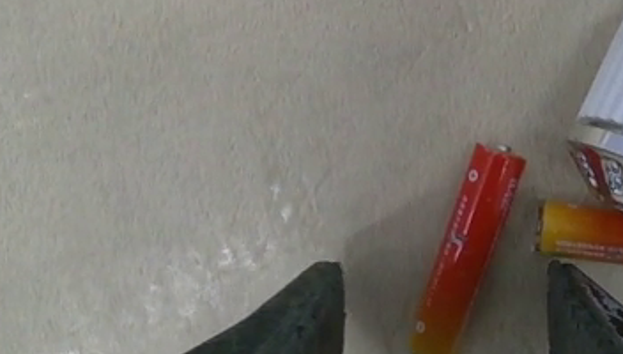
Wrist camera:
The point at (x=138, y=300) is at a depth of 17 cm.
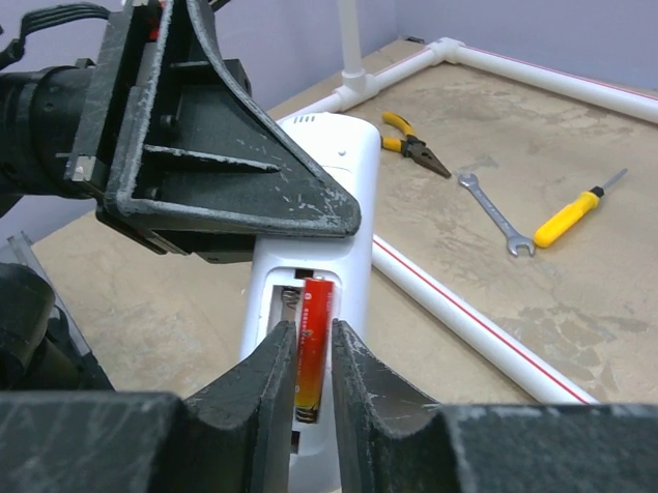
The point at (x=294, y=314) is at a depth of 16 cm.
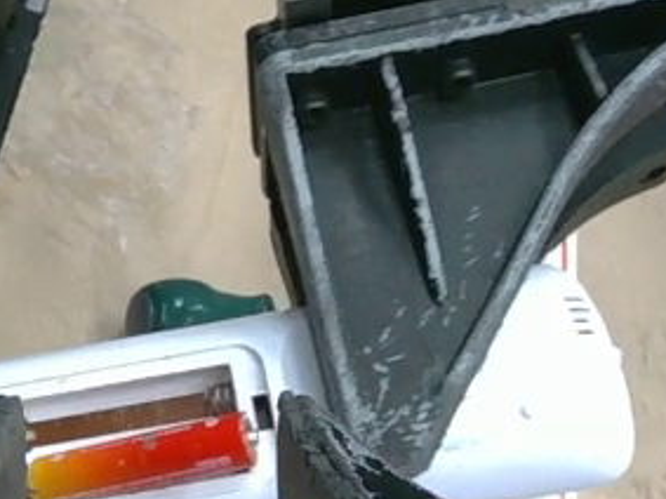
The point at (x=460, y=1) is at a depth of 21 cm.
